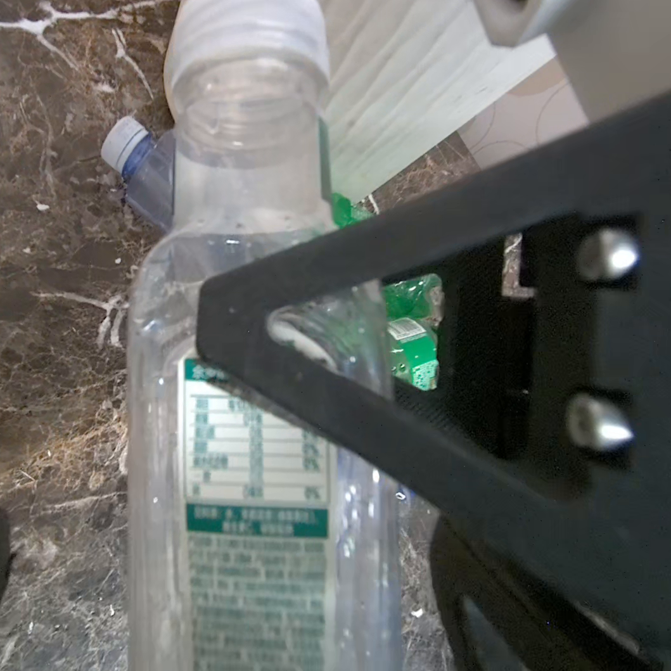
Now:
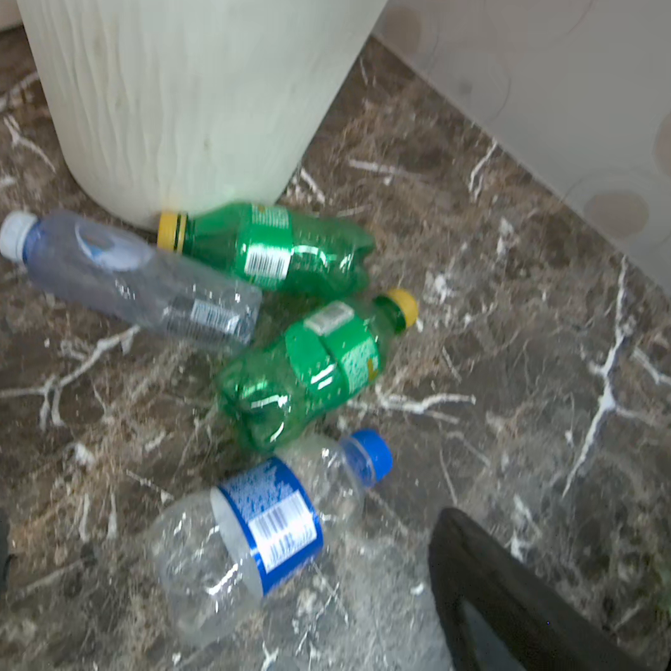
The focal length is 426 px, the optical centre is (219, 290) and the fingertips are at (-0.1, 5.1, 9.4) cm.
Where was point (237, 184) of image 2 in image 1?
[345, 175]
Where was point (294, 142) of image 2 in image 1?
[405, 156]
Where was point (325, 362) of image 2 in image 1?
[402, 367]
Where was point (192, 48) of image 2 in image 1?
[408, 22]
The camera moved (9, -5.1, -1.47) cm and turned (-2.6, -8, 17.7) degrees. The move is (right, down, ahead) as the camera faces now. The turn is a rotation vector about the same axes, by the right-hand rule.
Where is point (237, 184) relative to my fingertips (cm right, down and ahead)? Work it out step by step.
In image 1: (345, 175)
Lens distortion: small
With the camera's turn undone = (345, 175) rotated by (2.6, 8, -17.7) degrees = (367, 104)
Shift in x = 367 - 237 = 130 px
Pixels from centre = 367 - 219 = 148 px
Depth = (focal length * move right - pixels from centre * move ahead) / shift = (426 * 9 - 148 * (-1.47)) / 130 = (3834 - (-217.56)) / 130 = 4051.56 / 130 = 31.2 cm
Right of the camera ~ 1.3 cm
Down from the camera ~ -7.2 cm
Offset = (right, down, depth) - fingertips = (1.3, -7.2, 31.2) - (-0.1, 5.1, 9.4) = (1.4, -12.3, 21.8) cm
Between the fingers? no
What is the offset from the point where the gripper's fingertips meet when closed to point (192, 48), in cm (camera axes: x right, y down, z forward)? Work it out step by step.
In image 1: (408, 22)
Lens distortion: small
With the camera's turn undone = (408, 22) rotated by (2.6, 8, -17.7) degrees = (385, -83)
Shift in x = 385 - 192 = 193 px
Pixels from centre = 385 - 219 = 166 px
Depth = (focal length * move right - pixels from centre * move ahead) / shift = (426 * 9 - 166 * (-1.47)) / 193 = (3834 - (-244.02)) / 193 = 4078.02 / 193 = 21.1 cm
Right of the camera ~ -1.3 cm
Down from the camera ~ -11.2 cm
Offset = (right, down, depth) - fingertips = (-1.3, -11.2, 21.1) - (-0.1, 5.1, 9.4) = (-1.2, -16.3, 11.7) cm
Between the fingers? no
